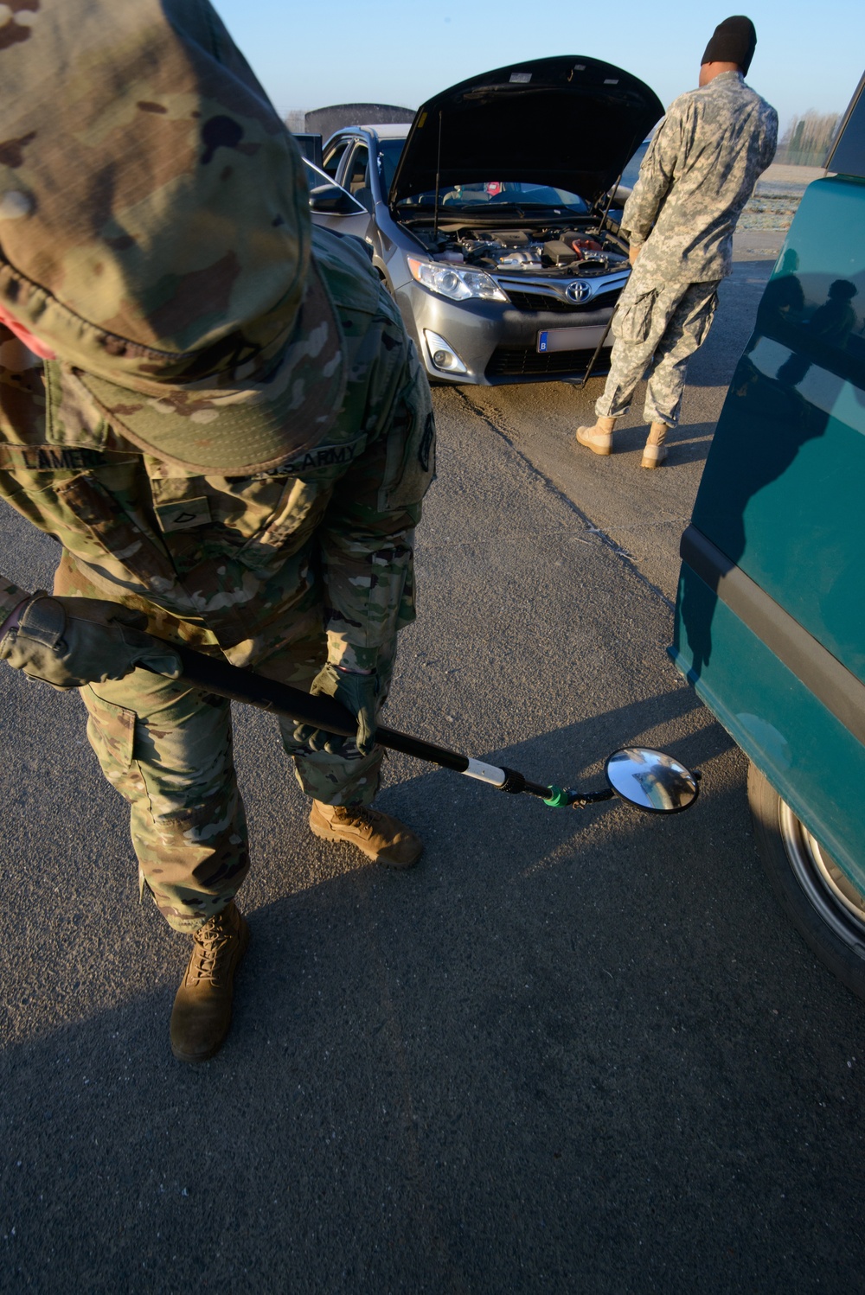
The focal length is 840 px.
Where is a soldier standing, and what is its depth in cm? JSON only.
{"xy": [685, 234], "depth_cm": 299.2}
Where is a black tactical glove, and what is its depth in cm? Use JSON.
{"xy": [352, 702], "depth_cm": 149.4}
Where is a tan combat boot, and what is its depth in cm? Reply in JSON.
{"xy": [208, 987], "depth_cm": 153.6}
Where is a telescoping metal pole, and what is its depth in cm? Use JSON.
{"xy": [346, 725], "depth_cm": 147.4}
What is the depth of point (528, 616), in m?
2.540
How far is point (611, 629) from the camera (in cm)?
249.7
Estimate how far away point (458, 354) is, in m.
3.676
